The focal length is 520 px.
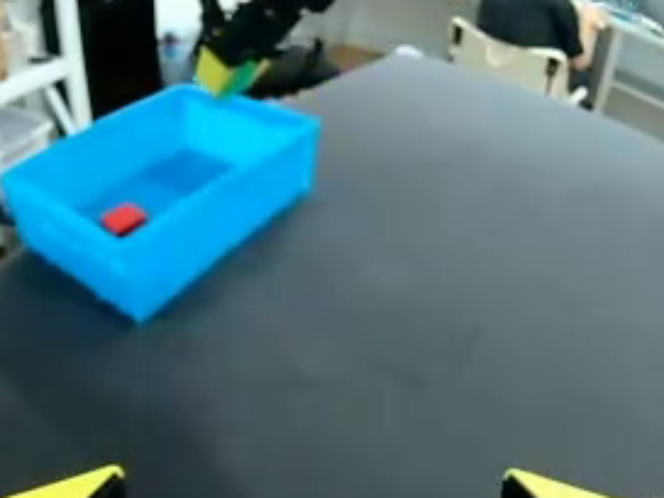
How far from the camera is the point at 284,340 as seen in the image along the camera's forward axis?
13.19 inches

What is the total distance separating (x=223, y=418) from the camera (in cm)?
28.2

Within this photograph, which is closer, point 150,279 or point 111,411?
point 111,411

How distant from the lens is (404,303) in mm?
374

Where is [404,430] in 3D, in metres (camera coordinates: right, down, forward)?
(0.043, 0.106, 0.286)

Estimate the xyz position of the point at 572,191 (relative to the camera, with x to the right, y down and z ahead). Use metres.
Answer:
(0.275, -0.069, 0.544)

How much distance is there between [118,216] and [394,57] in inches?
25.66

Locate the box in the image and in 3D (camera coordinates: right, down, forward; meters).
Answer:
(245,179), at (-0.065, -0.053, 0.382)

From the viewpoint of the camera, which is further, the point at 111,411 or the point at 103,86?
the point at 103,86

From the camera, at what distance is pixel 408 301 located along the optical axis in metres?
0.376

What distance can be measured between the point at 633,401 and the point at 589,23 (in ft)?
7.332

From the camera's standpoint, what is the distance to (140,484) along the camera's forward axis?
24.2 cm

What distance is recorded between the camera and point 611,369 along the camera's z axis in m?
0.334

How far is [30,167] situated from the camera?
368 mm

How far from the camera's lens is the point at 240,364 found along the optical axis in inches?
12.44

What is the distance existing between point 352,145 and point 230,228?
0.757ft

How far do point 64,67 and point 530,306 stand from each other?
145.4cm

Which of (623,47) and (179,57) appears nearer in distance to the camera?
(179,57)
